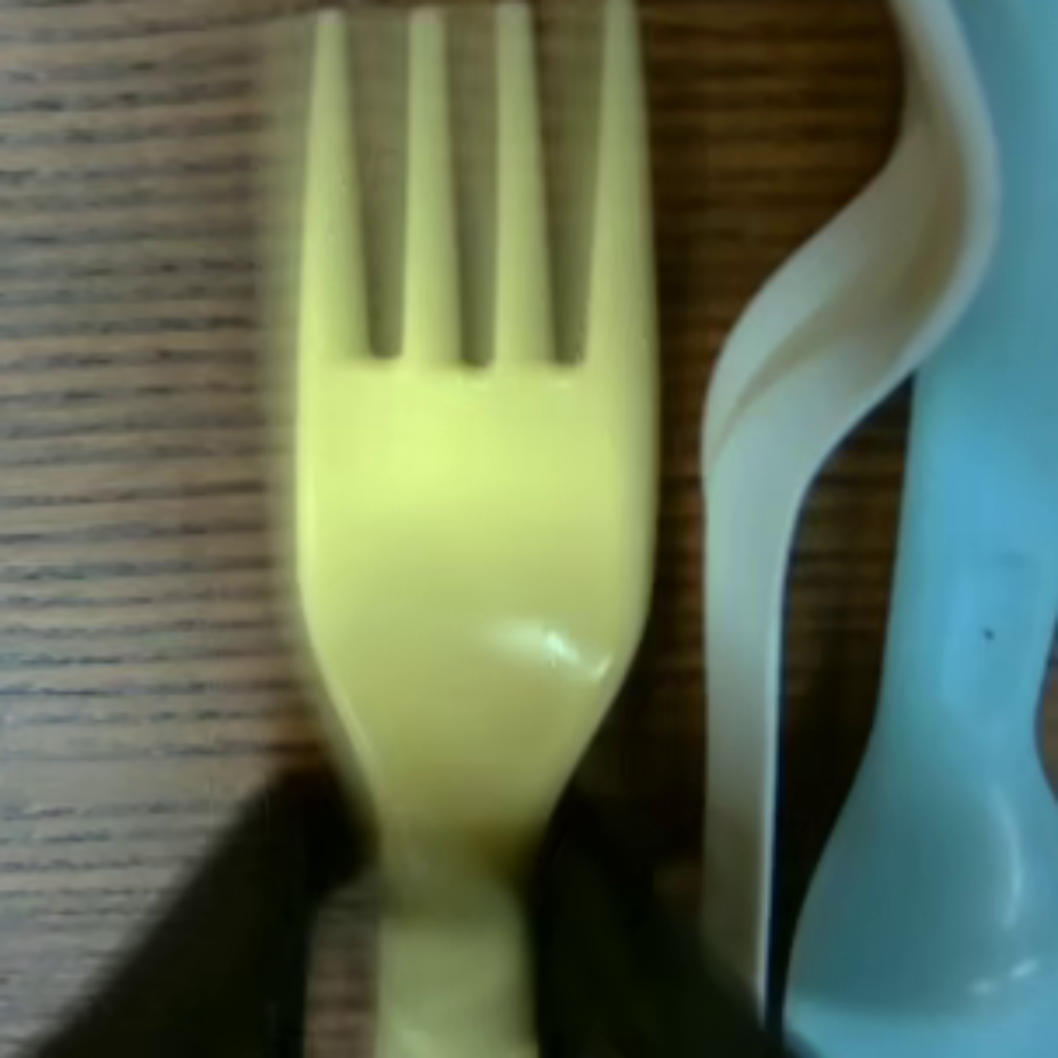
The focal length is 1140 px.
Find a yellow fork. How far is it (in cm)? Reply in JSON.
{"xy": [473, 480], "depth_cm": 7.8}
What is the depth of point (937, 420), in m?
0.080
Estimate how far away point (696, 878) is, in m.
0.095
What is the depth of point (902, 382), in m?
0.082
